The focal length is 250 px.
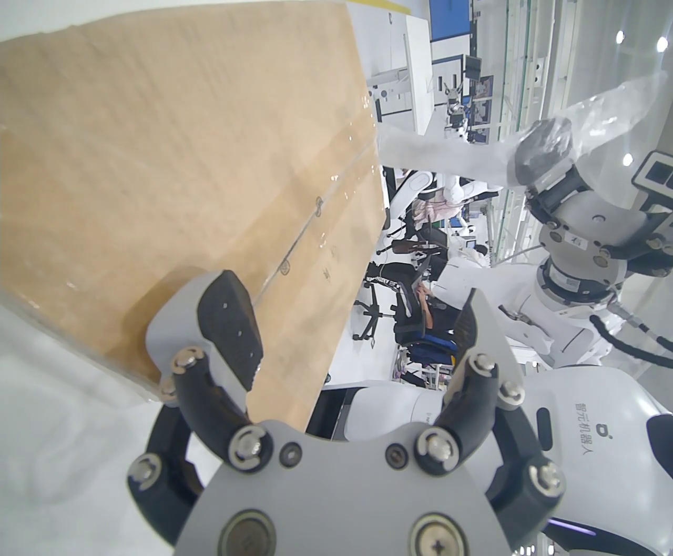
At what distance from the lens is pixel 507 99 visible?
5.06 meters

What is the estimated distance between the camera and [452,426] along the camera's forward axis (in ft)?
0.21

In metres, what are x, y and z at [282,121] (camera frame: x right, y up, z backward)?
(-0.036, 0.092, -0.145)

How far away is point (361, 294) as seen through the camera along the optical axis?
8.467ft

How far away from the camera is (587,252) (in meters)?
0.19

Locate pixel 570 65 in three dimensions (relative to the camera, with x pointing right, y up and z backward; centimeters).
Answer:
(426.2, 400.3, -415.4)

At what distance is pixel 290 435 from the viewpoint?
6.1 centimetres

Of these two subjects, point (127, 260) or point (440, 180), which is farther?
point (440, 180)

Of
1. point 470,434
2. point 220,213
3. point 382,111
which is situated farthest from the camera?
point 382,111

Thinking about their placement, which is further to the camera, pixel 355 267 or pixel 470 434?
pixel 355 267

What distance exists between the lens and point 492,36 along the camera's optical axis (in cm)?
446.5

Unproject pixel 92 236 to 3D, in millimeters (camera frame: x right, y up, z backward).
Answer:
(-75, 12, -71)

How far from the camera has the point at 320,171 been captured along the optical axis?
189 millimetres

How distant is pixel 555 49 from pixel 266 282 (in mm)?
7068

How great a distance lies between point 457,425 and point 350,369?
8.544 feet

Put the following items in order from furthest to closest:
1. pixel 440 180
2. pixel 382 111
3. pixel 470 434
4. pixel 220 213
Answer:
pixel 382 111
pixel 440 180
pixel 220 213
pixel 470 434

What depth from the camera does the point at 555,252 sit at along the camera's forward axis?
0.22 m

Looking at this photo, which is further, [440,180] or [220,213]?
[440,180]

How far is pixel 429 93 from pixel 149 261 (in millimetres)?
2089

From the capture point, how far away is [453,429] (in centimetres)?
6.3

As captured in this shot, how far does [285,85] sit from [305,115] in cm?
2.3

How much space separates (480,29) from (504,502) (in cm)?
709.1

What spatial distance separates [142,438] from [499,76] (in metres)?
7.18
